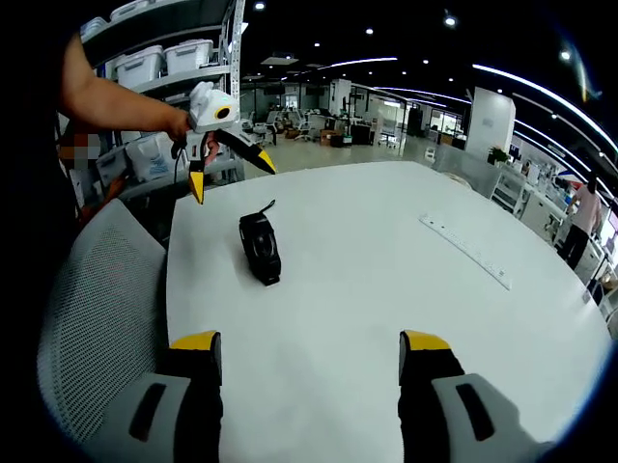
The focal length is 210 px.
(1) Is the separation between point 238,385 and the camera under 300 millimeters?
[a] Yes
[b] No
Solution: [a] Yes
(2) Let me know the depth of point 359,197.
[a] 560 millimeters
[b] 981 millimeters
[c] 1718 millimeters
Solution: [a] 560 millimeters
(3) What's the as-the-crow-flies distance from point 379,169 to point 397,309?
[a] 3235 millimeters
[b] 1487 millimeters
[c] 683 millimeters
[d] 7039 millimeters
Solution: [c] 683 millimeters
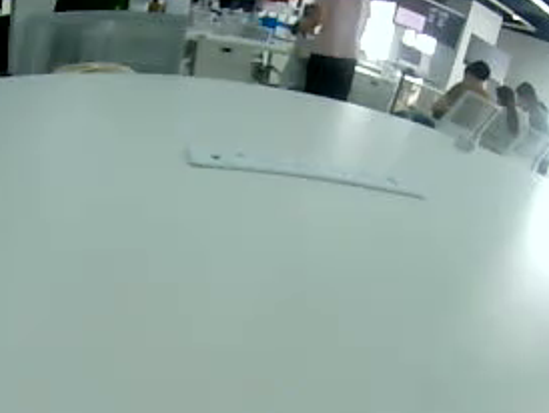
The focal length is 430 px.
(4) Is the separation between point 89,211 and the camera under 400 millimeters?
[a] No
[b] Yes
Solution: [b] Yes
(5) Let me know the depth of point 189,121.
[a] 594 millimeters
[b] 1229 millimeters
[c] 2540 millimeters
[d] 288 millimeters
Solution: [a] 594 millimeters
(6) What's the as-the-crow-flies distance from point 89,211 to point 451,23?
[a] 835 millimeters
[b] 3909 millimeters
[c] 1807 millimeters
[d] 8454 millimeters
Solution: [b] 3909 millimeters
